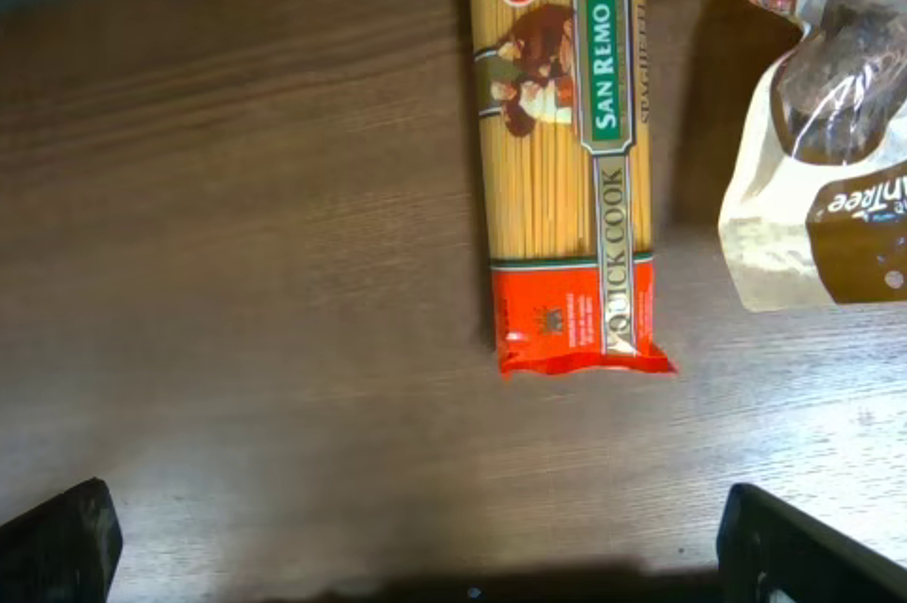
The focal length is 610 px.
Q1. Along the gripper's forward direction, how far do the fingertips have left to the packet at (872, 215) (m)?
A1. 0.203 metres.

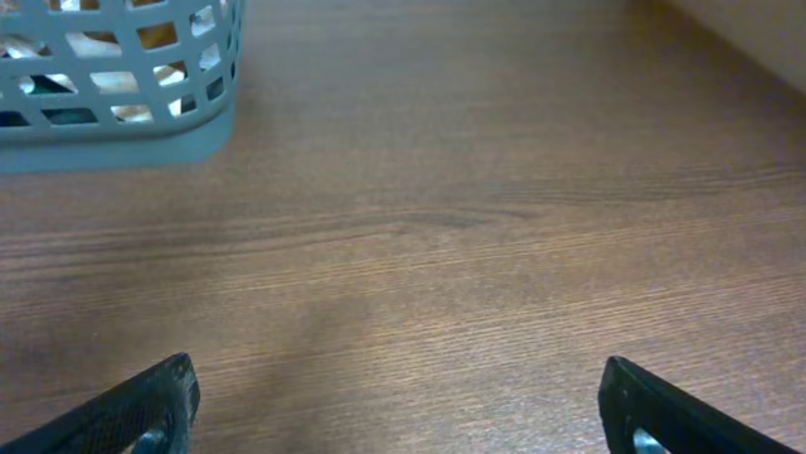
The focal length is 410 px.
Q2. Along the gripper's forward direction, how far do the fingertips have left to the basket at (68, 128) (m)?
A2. 0.180 metres.

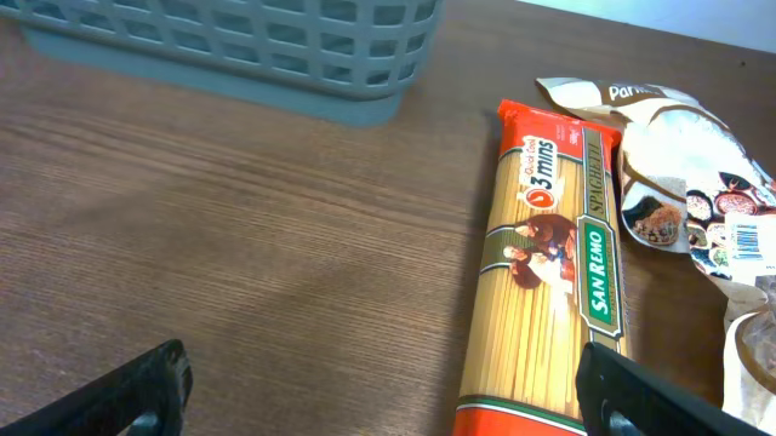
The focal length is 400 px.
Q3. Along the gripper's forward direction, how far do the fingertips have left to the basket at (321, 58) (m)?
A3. 0.216 metres.

